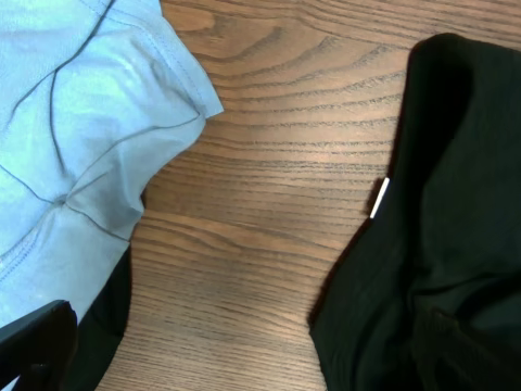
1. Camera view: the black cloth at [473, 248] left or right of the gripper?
right
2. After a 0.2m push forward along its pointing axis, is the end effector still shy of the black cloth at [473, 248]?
no
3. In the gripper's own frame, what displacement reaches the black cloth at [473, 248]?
0.130m right, 0.042m down, 0.096m forward
